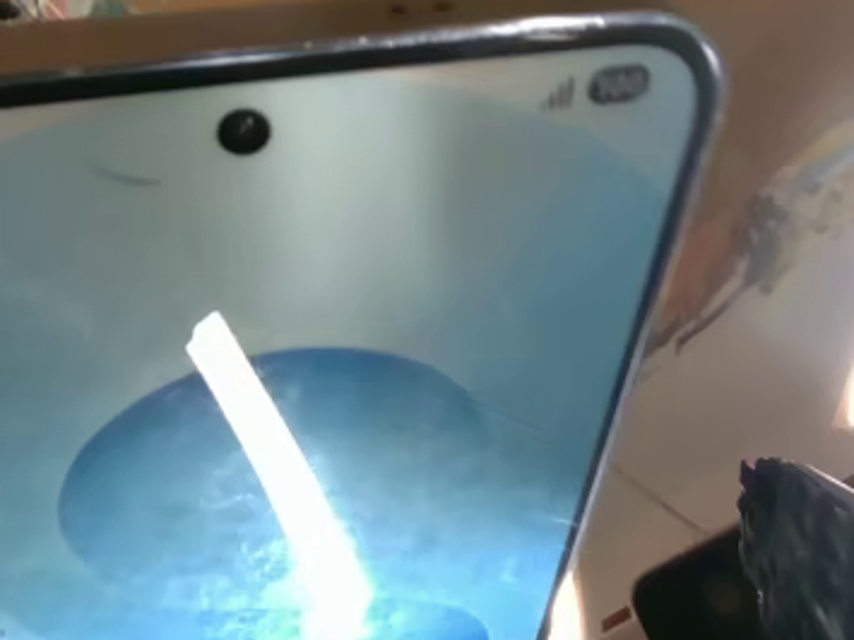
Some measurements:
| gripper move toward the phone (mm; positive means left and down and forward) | +16, -41, -20 |
